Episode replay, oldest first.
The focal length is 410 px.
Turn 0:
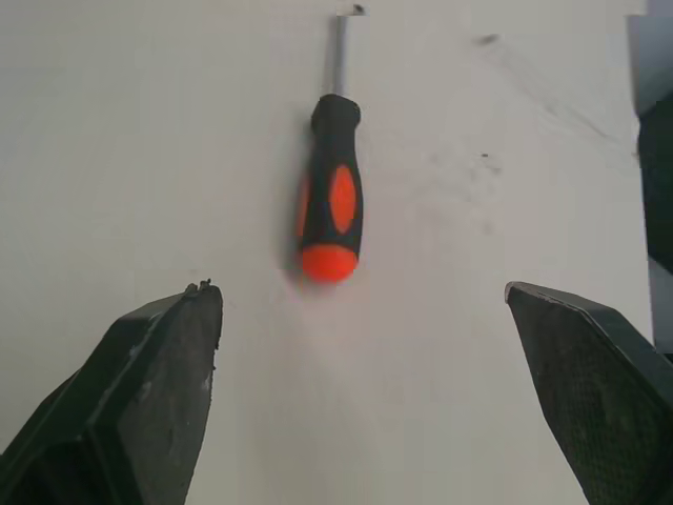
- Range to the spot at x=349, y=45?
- 239mm
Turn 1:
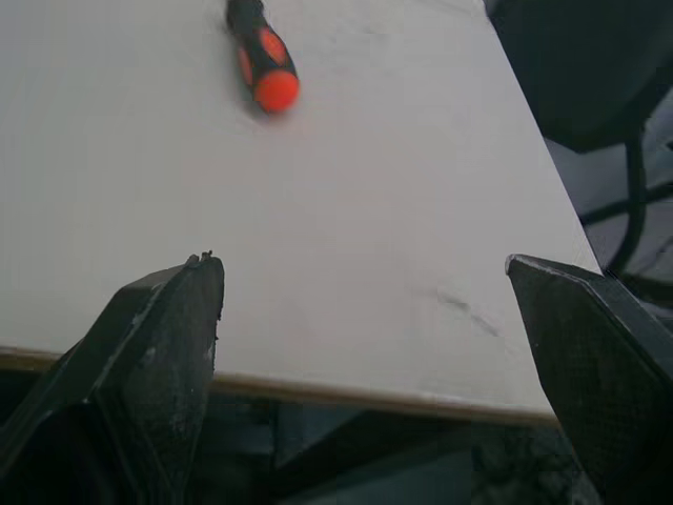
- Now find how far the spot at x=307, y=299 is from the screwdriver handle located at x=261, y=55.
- 140mm
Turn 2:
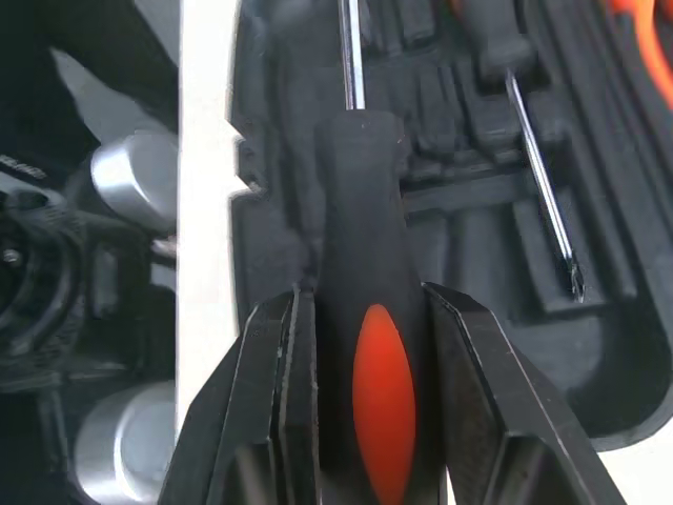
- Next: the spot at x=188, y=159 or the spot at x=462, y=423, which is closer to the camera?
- the spot at x=462, y=423
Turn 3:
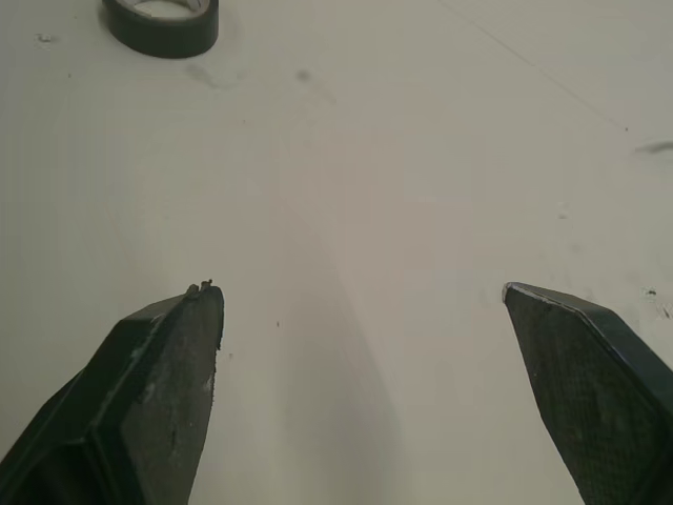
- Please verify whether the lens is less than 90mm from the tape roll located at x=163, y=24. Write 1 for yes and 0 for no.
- 0
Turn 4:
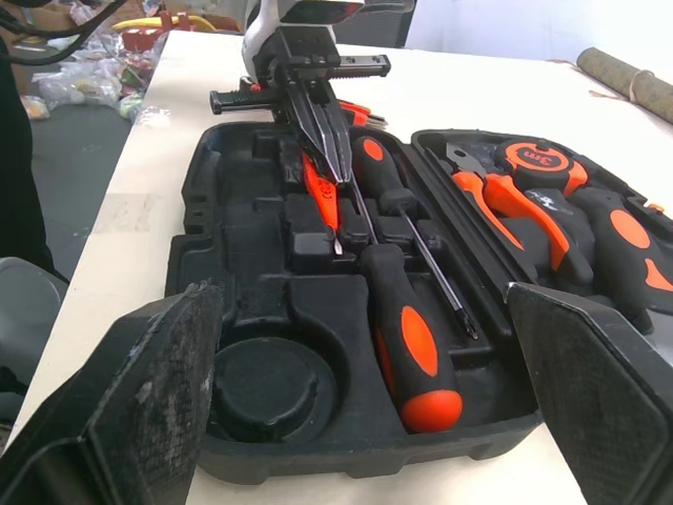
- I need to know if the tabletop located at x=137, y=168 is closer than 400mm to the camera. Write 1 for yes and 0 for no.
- 1
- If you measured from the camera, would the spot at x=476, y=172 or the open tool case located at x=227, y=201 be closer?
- the open tool case located at x=227, y=201
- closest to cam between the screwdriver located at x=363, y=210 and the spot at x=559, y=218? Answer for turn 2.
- the screwdriver located at x=363, y=210
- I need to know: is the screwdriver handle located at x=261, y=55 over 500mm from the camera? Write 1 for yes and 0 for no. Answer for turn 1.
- 0
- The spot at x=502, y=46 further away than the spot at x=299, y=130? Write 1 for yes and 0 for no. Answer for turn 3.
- 1
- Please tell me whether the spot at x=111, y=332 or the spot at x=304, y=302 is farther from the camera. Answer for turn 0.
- the spot at x=304, y=302
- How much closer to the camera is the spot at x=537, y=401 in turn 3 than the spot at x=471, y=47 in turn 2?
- 98mm
